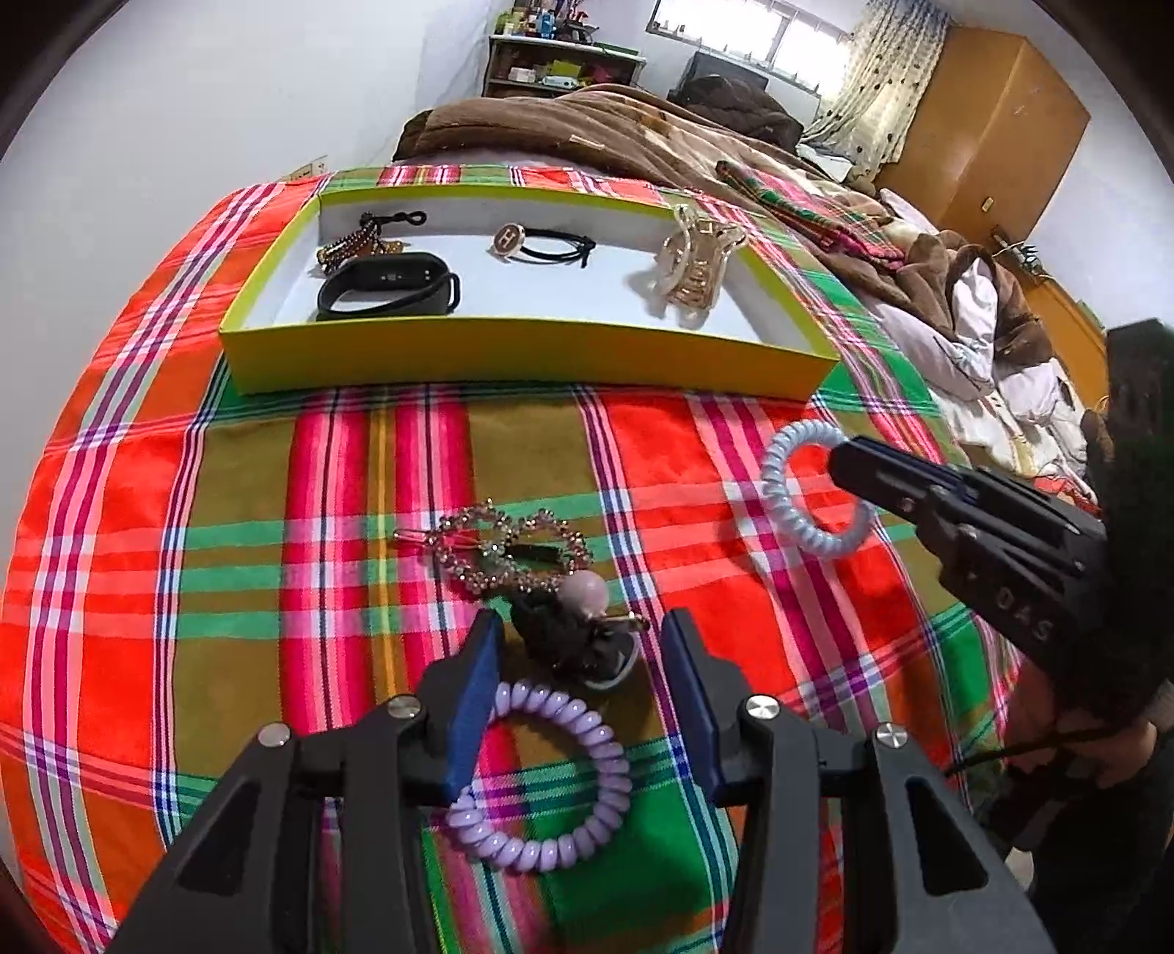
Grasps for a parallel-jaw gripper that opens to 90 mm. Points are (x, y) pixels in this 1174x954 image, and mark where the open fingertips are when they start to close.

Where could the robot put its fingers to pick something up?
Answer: [[495, 226], [530, 253]]

